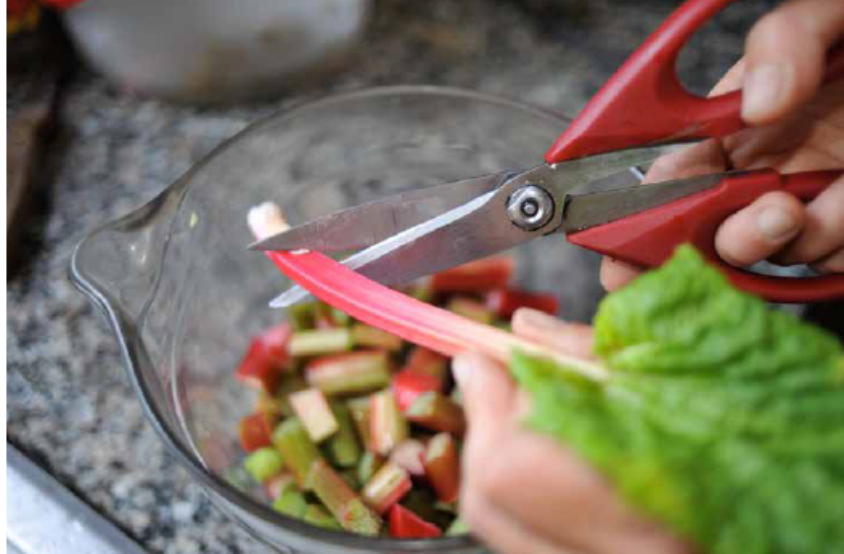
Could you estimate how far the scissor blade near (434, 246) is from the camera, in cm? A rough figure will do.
Maybe 45 cm.
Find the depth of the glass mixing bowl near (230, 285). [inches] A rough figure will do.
The glass mixing bowl near (230, 285) sits about 21 in away.
